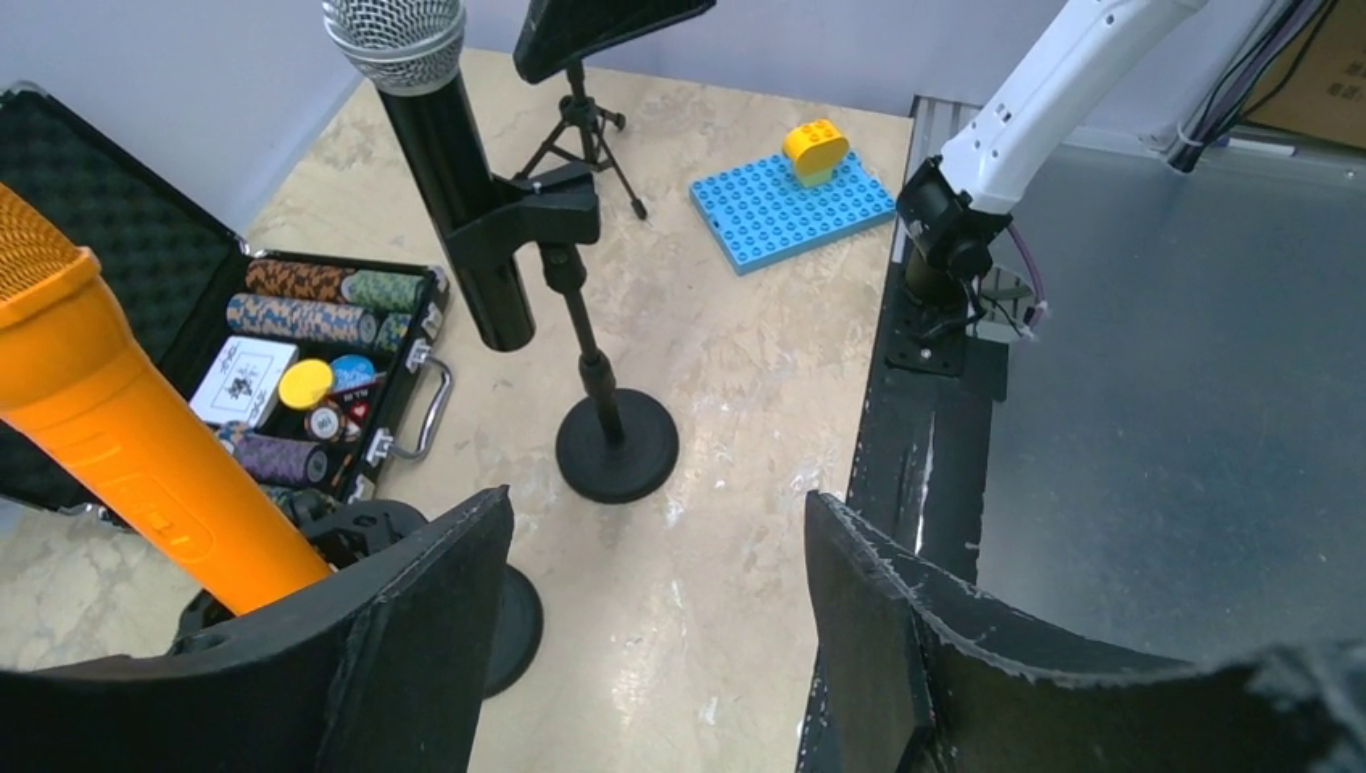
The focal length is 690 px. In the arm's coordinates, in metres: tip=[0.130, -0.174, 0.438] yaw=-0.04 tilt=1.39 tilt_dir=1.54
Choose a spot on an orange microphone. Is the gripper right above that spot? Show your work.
Orange microphone: pixel (92, 403)
Where the gripper would land: (700, 727)
Gap right in the image ≈ -0.162 m
Gap up in the image ≈ 0.040 m
Image right, in the arm's axes = (cos(yaw), sin(yaw)) = (cos(-0.04), sin(-0.04)) = (0.999, -0.040)
Image up, in the arm's axes = (-sin(yaw), cos(yaw)) = (0.040, 0.999)
Move = gap right · image right + gap up · image up = -0.162 · (0.999, -0.040) + 0.040 · (0.040, 0.999) = (-0.160, 0.046) m
New position = tip + move = (0.130, -0.174) + (-0.160, 0.046) = (-0.030, -0.128) m
Length of the move = √((-0.160)² + 0.046²) = 0.166 m
Lined up (within 0.02 m)? 0.166 ≥ 0.02, so no
